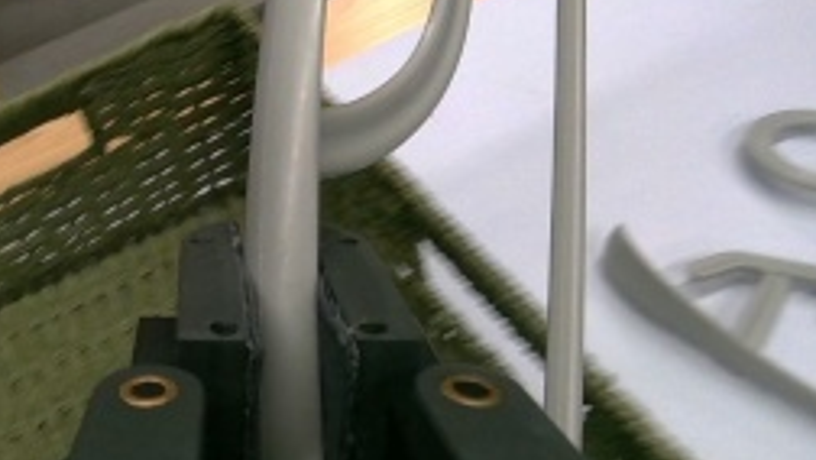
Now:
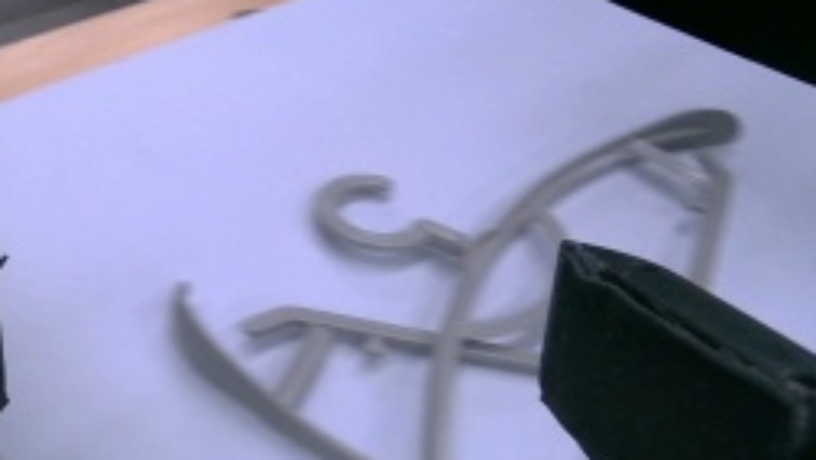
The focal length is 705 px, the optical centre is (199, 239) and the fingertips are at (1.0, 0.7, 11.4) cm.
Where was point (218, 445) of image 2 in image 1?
[675, 384]
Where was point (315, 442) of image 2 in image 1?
[788, 390]
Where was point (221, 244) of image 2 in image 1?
[642, 185]
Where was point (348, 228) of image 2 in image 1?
[789, 169]
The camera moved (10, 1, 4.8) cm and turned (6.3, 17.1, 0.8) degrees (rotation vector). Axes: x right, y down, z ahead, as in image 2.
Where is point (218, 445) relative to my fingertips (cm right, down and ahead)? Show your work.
In image 1: (675, 384)
Lens distortion: small
Corrected for the turn = (675, 384) rotated by (-6.3, -17.1, -0.8) degrees = (424, 437)
Disparity in x = 424 - 218 = 206 px
Pixels from centre = 424 - 199 = 225 px
Depth = (focal length * move right - pixels from centre * move ahead) / disparity = (705 * 10 - 225 * 4.8) / 206 = (7050 - 1080) / 206 = 5970 / 206 = 29.0 cm
Right of the camera = (x - centre x) * depth / focal length = (218 - 199) * 29.0 / 705 = 0.8 cm
Down from the camera = (y - centre y) * depth / focal length = (445 - 239) * 29.0 / 705 = 8.5 cm
From the fingertips = (right, down, depth) - fingertips = (0.8, 8.5, 29.0) - (1.0, 0.7, 11.4) = (-0.2, 7.8, 17.6) cm
Would closing now pinch that exact spot? no
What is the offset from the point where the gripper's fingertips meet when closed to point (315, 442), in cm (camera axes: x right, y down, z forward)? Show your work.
In image 1: (788, 390)
Lens distortion: small
Corrected for the turn = (788, 390) rotated by (-6.3, -17.1, -0.8) degrees = (507, 434)
Disparity in x = 507 - 315 = 192 px
Pixels from centre = 507 - 199 = 308 px
Depth = (focal length * move right - pixels from centre * move ahead) / disparity = (705 * 10 - 308 * 4.8) / 192 = (7050 - 1478.4) / 192 = 5571.6 / 192 = 29.0 cm
Right of the camera = (x - centre x) * depth / focal length = (315 - 199) * 29.0 / 705 = 4.8 cm
Down from the camera = (y - centre y) * depth / focal length = (442 - 239) * 29.0 / 705 = 8.4 cm
From the fingertips = (right, down, depth) - fingertips = (4.8, 8.4, 29.0) - (1.0, 0.7, 11.4) = (3.8, 7.7, 17.6) cm
Would closing now pinch that exact spot? no
